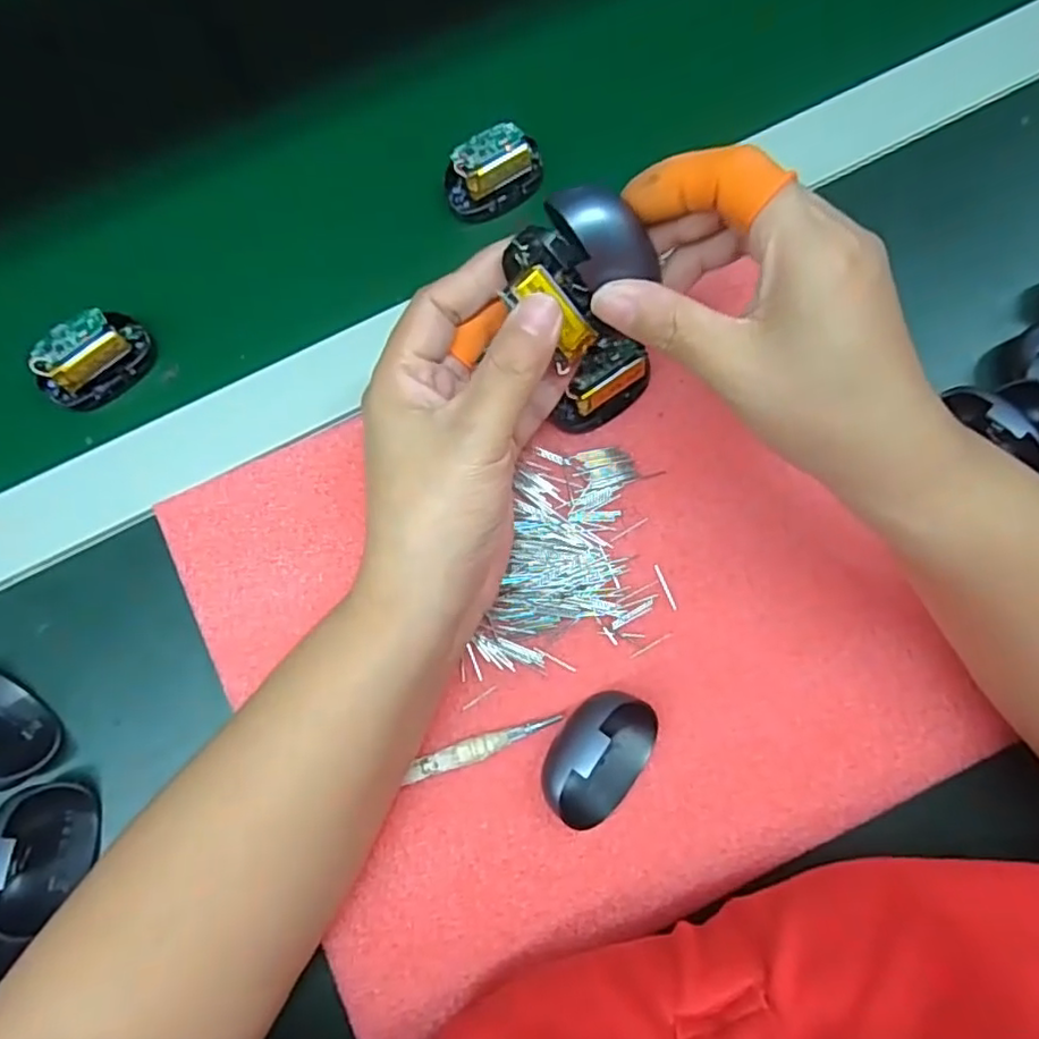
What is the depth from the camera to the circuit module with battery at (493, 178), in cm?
36.1
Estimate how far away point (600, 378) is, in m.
0.312
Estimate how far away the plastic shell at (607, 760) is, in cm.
29.7
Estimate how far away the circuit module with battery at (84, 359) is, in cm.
34.0
